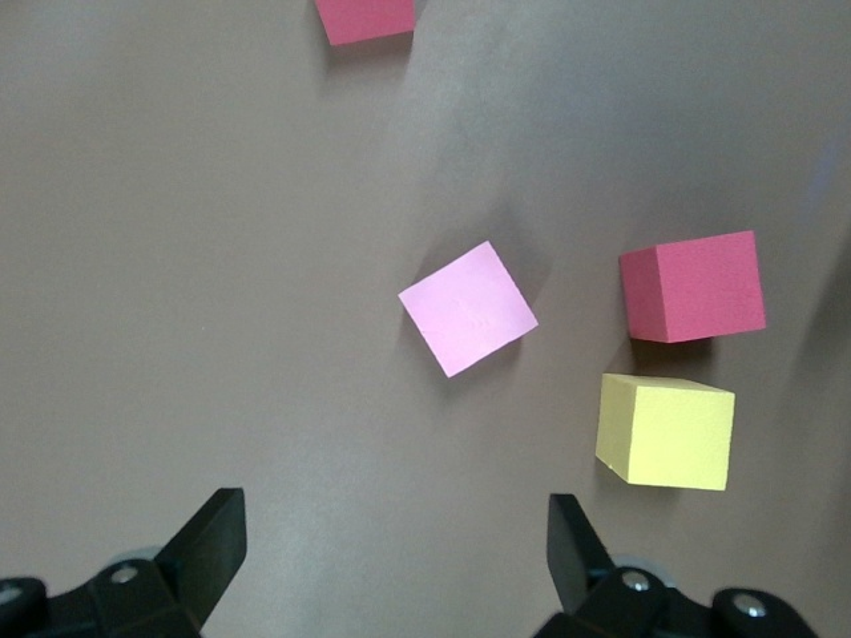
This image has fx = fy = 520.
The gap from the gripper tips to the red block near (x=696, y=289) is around 0.238 m.
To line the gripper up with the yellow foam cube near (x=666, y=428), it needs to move 0.152 m right.
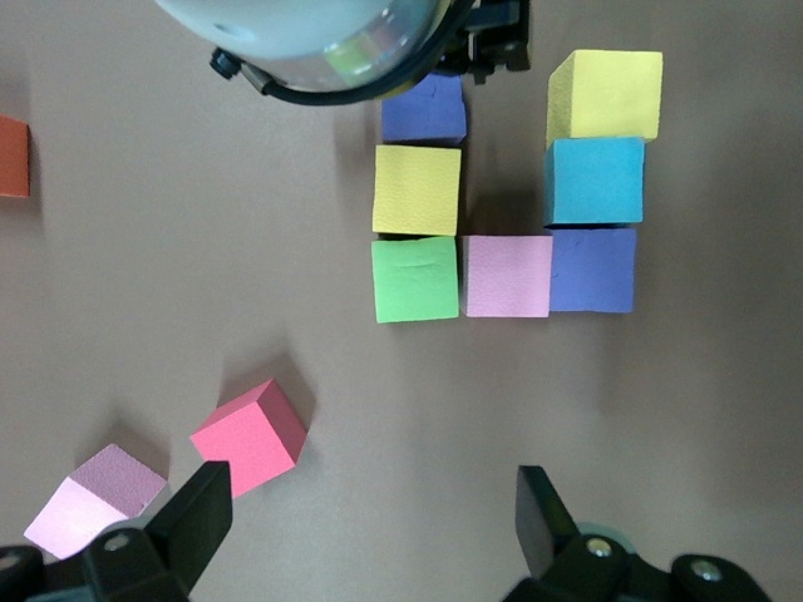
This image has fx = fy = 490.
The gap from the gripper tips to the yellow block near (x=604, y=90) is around 0.311 m.
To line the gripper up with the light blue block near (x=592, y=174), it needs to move 0.142 m right.
